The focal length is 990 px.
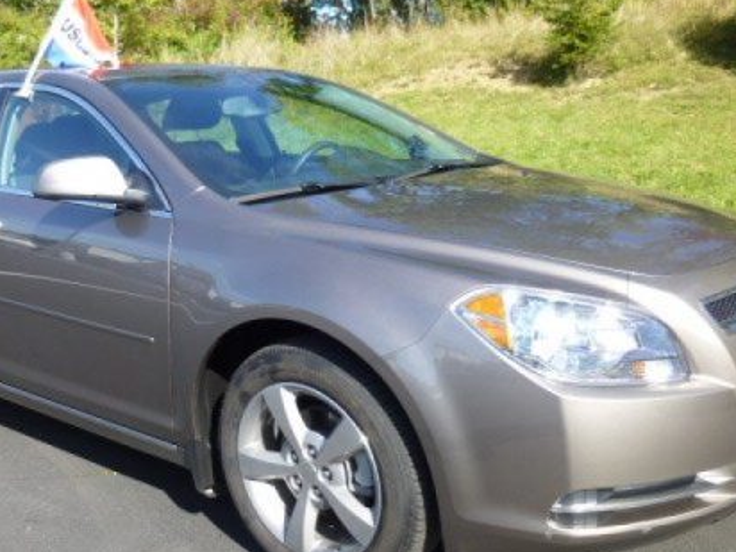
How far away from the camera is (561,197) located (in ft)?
11.5

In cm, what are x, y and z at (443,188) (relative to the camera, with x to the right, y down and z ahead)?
(27, -32, 360)

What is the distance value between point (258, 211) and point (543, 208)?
3.09 ft

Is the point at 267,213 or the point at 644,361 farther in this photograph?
the point at 267,213

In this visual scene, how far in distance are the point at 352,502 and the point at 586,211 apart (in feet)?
3.99

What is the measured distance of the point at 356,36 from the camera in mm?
19765

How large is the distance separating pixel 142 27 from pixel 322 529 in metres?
13.7

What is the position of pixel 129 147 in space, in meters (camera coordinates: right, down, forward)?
(-0.87, -0.47, 3.59)

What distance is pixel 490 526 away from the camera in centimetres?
273

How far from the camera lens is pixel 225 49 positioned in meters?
20.0

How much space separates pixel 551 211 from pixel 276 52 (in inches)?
652

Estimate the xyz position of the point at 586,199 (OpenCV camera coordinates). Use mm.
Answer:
(758, -267, 3499)

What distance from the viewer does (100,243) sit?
347 cm

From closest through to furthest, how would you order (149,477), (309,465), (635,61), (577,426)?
(577,426)
(309,465)
(149,477)
(635,61)

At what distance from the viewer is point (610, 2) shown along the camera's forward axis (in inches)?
602

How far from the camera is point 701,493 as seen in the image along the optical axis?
108 inches

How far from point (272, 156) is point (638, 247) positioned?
144 cm

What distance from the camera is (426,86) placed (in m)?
16.8

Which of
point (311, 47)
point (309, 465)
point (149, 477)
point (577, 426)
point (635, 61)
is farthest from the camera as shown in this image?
point (311, 47)

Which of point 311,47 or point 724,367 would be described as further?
point 311,47

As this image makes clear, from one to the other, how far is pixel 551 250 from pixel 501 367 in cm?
41

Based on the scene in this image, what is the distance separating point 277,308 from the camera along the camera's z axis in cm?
297

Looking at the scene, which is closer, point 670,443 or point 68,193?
point 670,443
